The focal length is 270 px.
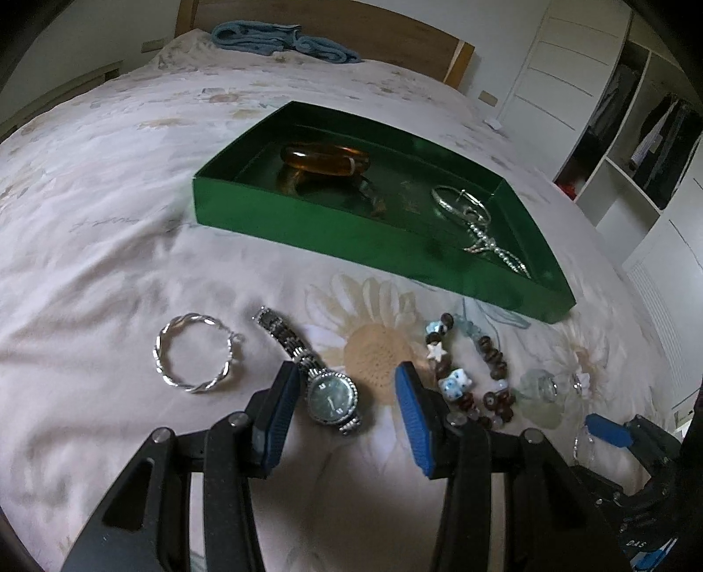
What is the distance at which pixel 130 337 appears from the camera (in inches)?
3.79

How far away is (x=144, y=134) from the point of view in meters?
0.206

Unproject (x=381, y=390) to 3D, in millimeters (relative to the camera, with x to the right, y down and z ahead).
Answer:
(15, 43, 118)

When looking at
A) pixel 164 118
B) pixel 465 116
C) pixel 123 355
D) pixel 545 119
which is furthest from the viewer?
pixel 545 119

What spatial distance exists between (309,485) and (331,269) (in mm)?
112

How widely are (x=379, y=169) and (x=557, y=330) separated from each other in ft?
0.767

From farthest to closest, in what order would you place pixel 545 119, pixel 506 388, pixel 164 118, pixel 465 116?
pixel 545 119
pixel 465 116
pixel 164 118
pixel 506 388

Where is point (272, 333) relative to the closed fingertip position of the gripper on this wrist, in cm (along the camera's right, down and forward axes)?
(-3.5, -1.8, -1.1)

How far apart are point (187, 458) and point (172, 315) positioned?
0.241 ft

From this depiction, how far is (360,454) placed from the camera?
0.098 metres

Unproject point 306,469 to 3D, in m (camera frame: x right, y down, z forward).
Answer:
(-0.016, 0.068, 0.089)

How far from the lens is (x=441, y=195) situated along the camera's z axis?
0.262 meters

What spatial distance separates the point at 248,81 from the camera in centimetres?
46.0

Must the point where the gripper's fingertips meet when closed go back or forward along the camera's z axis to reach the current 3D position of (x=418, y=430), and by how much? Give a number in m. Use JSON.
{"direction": "back", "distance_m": 0.052}

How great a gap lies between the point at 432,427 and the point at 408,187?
232mm

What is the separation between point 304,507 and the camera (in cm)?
7.9

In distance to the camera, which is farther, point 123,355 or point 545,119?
point 545,119

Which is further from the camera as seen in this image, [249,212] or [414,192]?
[414,192]

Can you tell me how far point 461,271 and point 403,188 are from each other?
0.121m

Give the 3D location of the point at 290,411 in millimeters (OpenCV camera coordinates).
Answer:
(-21, 42, 91)

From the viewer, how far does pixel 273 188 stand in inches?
7.38

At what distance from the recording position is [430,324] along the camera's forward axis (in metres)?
0.144

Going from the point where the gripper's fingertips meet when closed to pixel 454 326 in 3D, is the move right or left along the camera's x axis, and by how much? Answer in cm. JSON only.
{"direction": "right", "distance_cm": 6.5}

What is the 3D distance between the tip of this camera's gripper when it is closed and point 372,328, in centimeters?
2.3

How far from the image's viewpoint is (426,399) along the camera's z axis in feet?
0.290

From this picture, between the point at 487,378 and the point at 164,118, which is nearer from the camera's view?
the point at 487,378

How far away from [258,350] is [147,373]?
0.054 m
